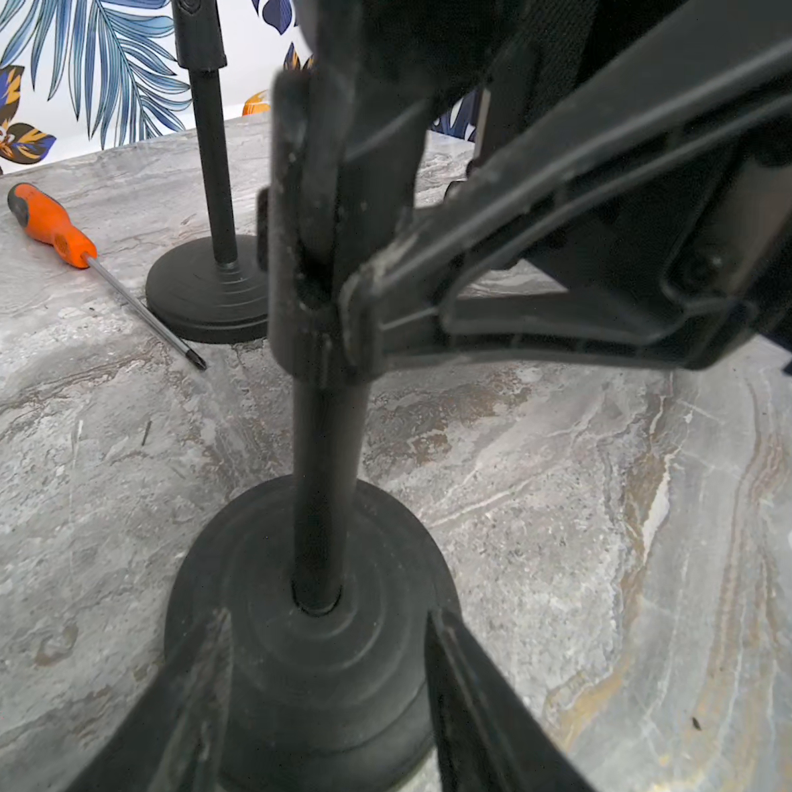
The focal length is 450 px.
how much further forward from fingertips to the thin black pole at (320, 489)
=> Ignoring sideways offset, the thin black pole at (320, 489) is ahead of the fingertips along the gripper's pointing direction by 0.023 m.
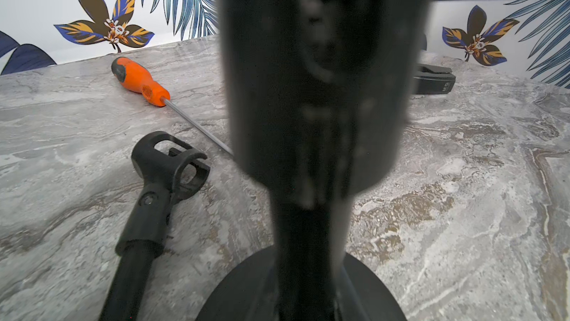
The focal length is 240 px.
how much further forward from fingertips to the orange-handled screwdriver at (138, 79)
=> Ignoring sideways offset, the orange-handled screwdriver at (138, 79) is ahead of the fingertips along the gripper's pointing direction by 0.222 m.
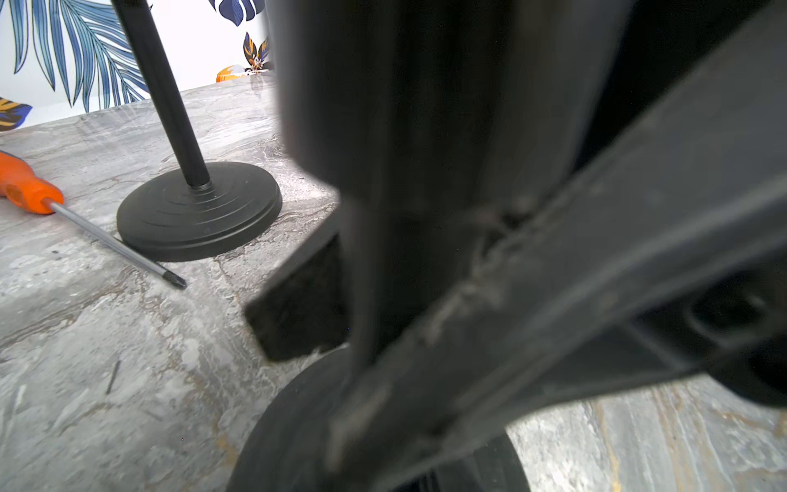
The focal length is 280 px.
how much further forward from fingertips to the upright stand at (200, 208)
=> Ignoring sideways offset, the upright stand at (200, 208) is ahead of the fingertips along the gripper's pointing direction by 0.122 m.
